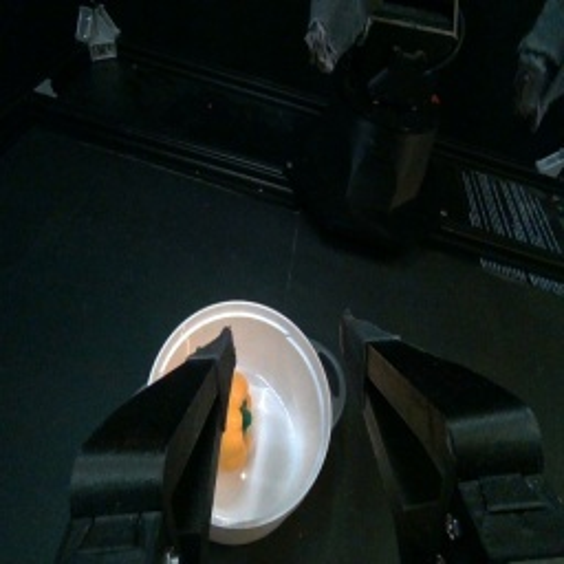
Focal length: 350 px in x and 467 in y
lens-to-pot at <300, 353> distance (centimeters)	24.8
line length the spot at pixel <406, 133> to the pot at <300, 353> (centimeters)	22.7
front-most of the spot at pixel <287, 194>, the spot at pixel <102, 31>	spot at pixel <287, 194>
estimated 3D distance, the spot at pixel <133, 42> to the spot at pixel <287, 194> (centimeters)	37.6
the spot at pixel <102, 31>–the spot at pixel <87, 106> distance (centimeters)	16.5
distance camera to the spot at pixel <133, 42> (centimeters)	58.2
